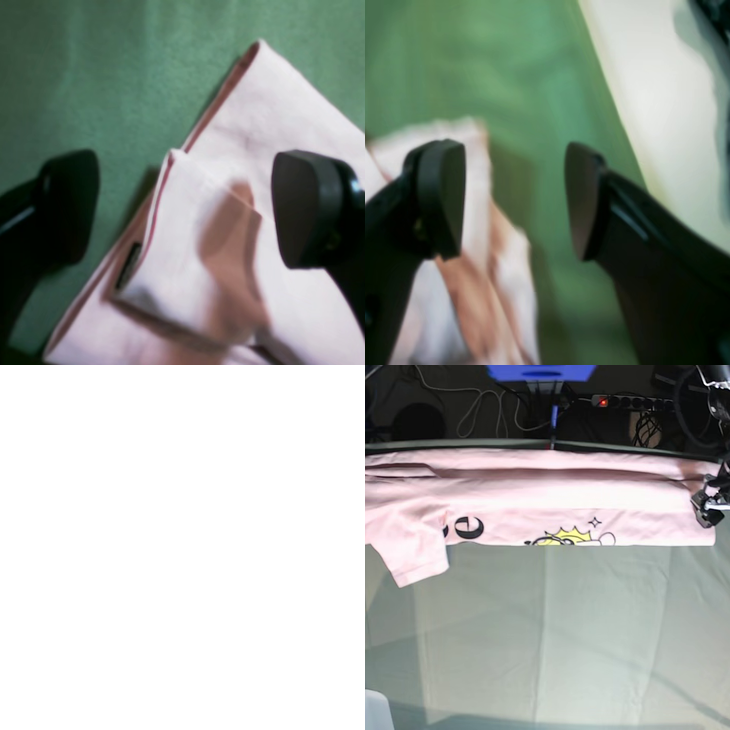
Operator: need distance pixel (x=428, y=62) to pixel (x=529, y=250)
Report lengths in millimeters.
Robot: 186 millimeters
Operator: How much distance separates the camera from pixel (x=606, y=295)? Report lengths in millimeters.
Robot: 197 millimeters
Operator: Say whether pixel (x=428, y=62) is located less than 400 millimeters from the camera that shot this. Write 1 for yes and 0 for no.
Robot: 1
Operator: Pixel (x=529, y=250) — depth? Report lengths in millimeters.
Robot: 198 millimeters
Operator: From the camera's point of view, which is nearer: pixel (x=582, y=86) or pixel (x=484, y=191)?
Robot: pixel (x=484, y=191)
